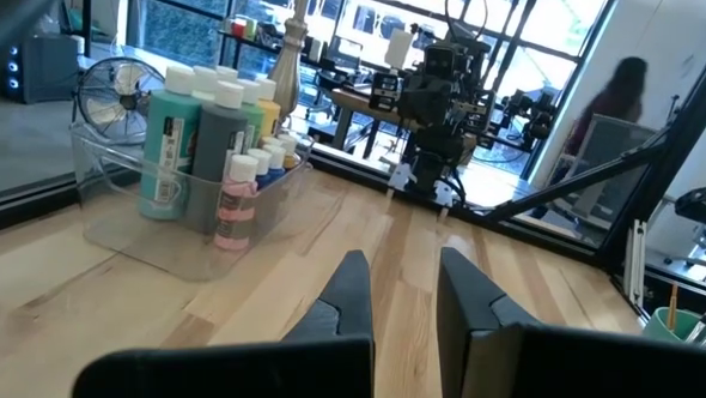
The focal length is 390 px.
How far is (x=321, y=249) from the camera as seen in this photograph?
484 mm

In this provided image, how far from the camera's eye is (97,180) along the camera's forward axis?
13.52 inches

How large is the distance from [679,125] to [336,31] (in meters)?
3.323

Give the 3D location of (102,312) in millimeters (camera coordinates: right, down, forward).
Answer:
(-196, 89, 301)

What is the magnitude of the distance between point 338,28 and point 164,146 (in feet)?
11.399

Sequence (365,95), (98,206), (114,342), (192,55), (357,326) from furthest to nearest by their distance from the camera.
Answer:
(192,55) > (365,95) > (98,206) > (114,342) > (357,326)

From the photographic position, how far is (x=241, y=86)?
41.2 cm

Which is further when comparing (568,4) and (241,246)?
(568,4)

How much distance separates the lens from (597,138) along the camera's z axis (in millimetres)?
2963

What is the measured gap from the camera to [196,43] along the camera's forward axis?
4.112 meters

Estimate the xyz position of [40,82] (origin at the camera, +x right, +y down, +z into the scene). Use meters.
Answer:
(-2.353, -0.876, 2.919)

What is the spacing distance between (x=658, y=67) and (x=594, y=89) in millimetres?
553

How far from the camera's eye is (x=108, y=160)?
33.2cm

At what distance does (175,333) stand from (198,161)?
19.2 centimetres

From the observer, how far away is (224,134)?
0.407 m

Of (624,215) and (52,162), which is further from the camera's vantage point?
(52,162)

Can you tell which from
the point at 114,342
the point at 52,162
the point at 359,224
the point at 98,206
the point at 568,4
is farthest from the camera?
the point at 568,4

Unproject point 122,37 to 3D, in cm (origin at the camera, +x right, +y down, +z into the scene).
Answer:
(-237.7, -165.9, 400.9)

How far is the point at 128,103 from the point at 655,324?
2.993 m

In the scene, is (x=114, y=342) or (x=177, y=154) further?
(x=177, y=154)

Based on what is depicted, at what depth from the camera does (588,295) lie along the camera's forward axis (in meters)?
0.576

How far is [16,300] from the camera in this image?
29.0 cm

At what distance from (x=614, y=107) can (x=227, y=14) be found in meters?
3.863
